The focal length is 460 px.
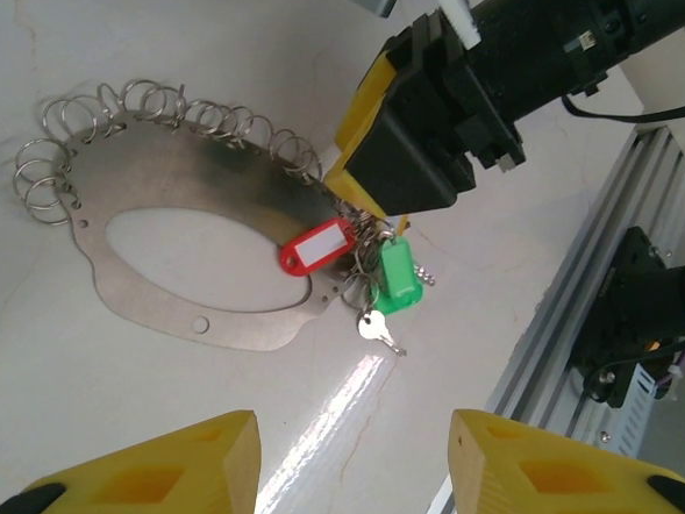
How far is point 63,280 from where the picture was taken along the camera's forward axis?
0.698 feet

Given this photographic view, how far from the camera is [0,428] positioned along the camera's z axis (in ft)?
0.622

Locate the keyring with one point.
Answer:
(184, 177)

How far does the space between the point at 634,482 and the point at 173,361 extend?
211 millimetres

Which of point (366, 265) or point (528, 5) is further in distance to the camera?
point (366, 265)

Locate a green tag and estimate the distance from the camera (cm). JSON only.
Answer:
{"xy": [394, 272], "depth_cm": 29.0}

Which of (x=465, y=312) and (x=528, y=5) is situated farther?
(x=465, y=312)

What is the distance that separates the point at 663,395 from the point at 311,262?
41.4 cm

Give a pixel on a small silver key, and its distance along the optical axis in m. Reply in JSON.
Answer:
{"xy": [376, 328], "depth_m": 0.295}

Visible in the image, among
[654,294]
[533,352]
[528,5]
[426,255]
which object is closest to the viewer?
[528,5]

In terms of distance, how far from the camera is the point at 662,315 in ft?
1.275

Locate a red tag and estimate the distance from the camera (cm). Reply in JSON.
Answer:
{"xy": [319, 244], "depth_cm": 27.5}

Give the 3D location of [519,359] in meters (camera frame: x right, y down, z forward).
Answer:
(0.141, 0.082, 0.360)

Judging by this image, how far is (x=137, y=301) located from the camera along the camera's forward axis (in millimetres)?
227

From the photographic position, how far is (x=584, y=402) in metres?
0.392

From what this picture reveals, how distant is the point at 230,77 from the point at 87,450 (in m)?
0.217

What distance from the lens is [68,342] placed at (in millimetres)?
208

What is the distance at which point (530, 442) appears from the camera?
73mm

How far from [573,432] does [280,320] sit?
277mm

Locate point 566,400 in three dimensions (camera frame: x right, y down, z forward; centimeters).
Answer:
(19.0, 12.1, 38.0)

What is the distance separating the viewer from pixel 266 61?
299 millimetres
